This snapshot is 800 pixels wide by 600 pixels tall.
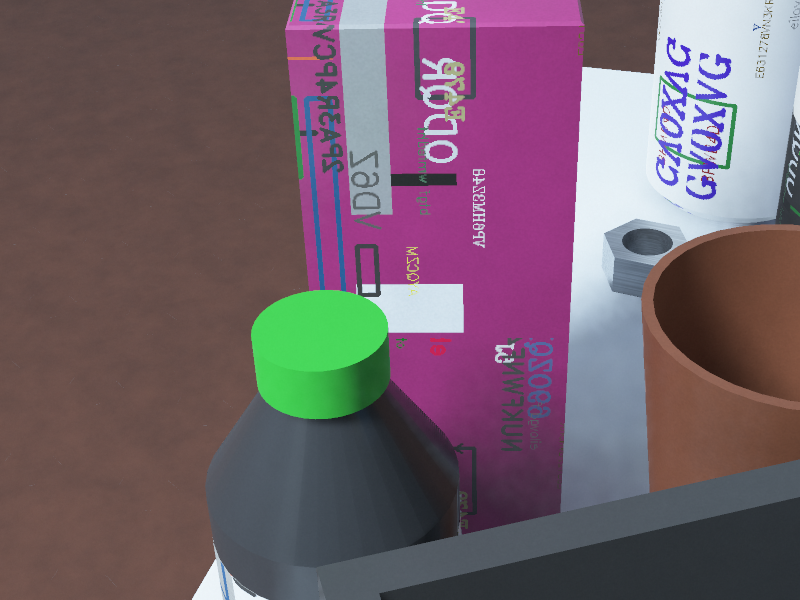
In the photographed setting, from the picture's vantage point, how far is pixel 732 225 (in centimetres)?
57.1

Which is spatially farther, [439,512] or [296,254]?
[296,254]

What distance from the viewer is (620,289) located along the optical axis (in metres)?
0.53

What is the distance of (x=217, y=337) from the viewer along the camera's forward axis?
69.45 inches

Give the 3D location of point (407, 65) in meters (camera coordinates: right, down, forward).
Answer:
(0.002, -0.055, 0.302)

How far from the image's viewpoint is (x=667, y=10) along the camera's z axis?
1.775ft

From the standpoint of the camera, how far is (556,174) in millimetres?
317

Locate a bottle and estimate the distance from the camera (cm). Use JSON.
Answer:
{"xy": [324, 454], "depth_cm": 28.1}

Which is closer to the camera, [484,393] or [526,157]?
[526,157]

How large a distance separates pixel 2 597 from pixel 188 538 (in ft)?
0.68

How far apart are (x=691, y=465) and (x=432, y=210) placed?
0.09 m

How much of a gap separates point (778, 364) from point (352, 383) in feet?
0.52

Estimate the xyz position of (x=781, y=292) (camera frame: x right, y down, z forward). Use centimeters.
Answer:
(10.8, -0.2, 36.5)

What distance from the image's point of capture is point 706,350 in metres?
0.37

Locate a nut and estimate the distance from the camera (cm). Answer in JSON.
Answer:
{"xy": [636, 253], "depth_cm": 54.7}

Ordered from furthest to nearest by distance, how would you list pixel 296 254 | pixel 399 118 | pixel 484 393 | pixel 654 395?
pixel 296 254 > pixel 484 393 > pixel 654 395 > pixel 399 118

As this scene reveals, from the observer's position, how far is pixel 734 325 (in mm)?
369

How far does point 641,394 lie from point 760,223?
0.14 m

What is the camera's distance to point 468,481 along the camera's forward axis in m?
0.38
